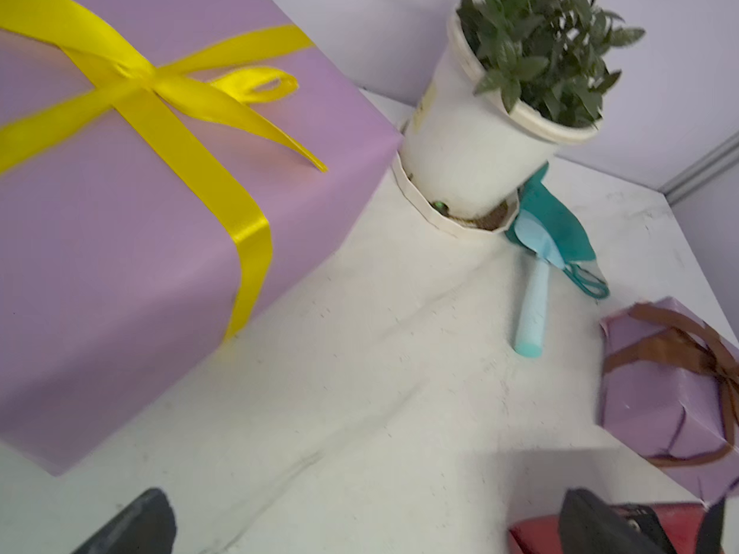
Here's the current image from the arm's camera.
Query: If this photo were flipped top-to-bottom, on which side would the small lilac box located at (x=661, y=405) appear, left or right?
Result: right
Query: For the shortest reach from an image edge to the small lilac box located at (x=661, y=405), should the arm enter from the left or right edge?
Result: right
